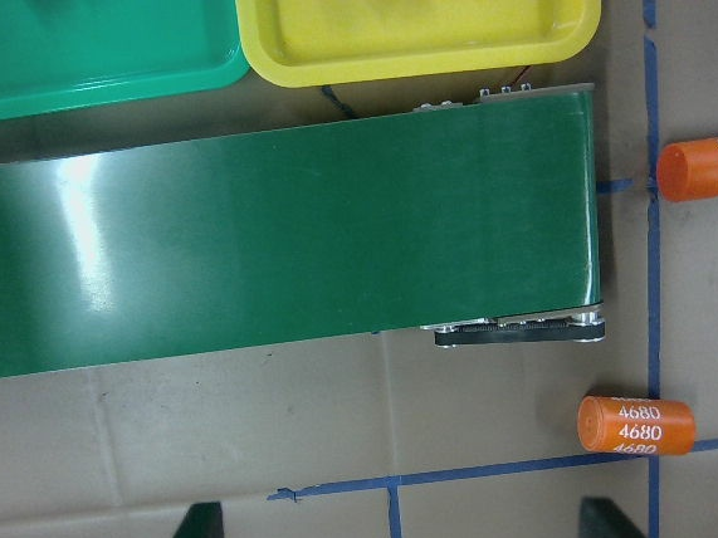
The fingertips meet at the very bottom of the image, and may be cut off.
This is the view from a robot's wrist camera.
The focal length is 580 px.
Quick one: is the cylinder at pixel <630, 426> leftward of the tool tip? nope
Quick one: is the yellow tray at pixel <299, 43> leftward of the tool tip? yep
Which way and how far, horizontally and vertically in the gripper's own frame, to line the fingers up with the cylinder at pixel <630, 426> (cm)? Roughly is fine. right by 21 cm / down by 7 cm
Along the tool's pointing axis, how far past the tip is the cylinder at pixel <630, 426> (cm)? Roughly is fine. 31 cm
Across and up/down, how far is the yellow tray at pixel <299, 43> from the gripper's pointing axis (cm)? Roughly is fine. left by 6 cm / up by 23 cm
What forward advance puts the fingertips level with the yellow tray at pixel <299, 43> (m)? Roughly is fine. 0.31 m
